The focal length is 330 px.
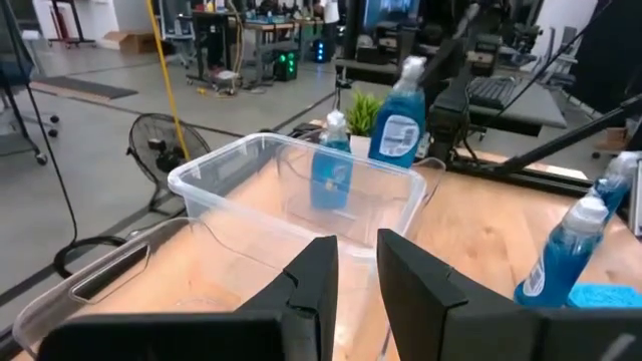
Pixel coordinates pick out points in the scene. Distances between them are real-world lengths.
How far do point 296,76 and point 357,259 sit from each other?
18.615 feet

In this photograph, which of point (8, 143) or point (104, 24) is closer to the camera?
point (8, 143)

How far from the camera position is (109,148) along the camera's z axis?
279.7 cm

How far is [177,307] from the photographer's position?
0.377m

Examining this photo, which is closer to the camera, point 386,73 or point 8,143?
point 386,73

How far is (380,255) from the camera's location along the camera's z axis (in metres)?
0.100

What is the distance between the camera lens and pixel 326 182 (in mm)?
494

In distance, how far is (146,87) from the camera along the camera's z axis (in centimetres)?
438.2

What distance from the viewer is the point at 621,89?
3184 mm

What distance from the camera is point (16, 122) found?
9.685ft

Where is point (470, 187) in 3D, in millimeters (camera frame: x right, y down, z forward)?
(323, 8, 709)

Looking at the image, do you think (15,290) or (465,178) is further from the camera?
(15,290)

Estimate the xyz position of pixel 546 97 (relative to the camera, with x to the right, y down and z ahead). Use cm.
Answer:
(87.0, -33.5, 125.6)

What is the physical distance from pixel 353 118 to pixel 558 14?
16.780ft

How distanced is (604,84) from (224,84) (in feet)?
15.047

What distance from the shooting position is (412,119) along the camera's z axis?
45.5 cm

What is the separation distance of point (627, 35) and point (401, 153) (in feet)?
14.116

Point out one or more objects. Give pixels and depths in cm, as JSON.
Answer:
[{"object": "bottle", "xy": [396, 123], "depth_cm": 46.0}]
